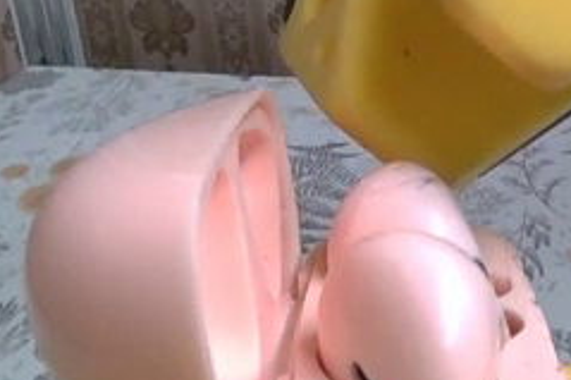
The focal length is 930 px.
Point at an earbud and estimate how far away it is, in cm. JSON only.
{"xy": [409, 340], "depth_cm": 5.8}
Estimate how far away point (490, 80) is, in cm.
10.9
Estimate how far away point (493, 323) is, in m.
0.062
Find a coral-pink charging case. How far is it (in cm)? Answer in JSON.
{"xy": [175, 297], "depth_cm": 5.6}
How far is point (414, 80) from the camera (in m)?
0.103
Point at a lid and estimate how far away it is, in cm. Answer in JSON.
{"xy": [166, 244], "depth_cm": 5.7}
